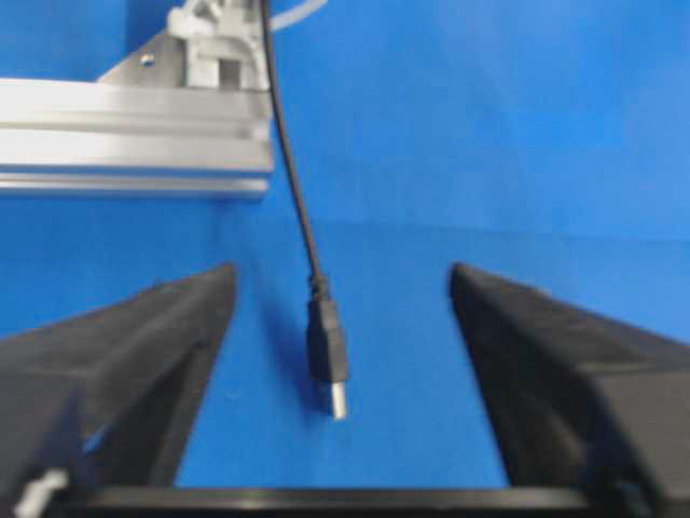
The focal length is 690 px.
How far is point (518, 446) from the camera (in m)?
0.12
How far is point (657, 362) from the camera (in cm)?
8.5
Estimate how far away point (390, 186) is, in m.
0.27
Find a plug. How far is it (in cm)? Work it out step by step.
Pixel: (327, 344)
Endpoints: (319, 275), (334, 417)
Size in the image = sqrt((334 - 319)**2 + (417 - 275)**2) = 143 px
True size ~ 4.6 cm
Depth = focal length * true size / size in the image = 690 * 4.6 / 143 = 22.2 cm
